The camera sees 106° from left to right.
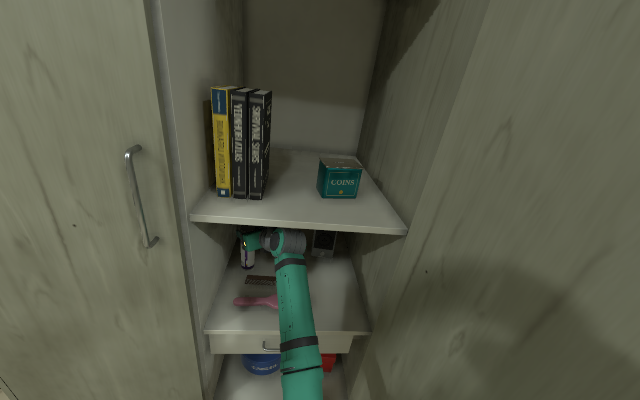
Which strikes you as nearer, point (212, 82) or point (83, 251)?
point (83, 251)

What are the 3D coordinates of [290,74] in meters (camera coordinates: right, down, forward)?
(-0.108, -0.460, 0.893)

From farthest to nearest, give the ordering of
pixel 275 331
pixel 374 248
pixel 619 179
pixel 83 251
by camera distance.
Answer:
pixel 374 248 → pixel 275 331 → pixel 83 251 → pixel 619 179

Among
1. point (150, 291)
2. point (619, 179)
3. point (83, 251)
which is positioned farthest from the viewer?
point (150, 291)

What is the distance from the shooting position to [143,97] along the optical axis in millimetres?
363

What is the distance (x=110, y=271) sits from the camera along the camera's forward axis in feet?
1.64

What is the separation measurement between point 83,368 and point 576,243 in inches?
40.73

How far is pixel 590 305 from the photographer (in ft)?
0.80

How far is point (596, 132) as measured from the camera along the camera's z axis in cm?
23.9

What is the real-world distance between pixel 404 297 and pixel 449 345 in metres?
0.13

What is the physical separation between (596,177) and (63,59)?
0.65m

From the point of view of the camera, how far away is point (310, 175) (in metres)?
0.78

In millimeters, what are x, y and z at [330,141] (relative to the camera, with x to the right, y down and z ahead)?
(44, -244, 1018)

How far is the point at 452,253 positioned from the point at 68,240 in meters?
0.70

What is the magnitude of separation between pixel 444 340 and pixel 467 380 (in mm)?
59

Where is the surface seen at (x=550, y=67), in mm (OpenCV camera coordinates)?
(260, -150, 275)

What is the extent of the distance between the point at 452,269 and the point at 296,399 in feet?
1.09

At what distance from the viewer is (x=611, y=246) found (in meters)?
0.23

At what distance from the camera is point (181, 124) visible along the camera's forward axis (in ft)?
1.40

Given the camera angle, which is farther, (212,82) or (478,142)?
(212,82)

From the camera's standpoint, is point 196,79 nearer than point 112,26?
No

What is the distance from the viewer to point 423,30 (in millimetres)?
563

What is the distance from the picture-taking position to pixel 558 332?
0.27 m
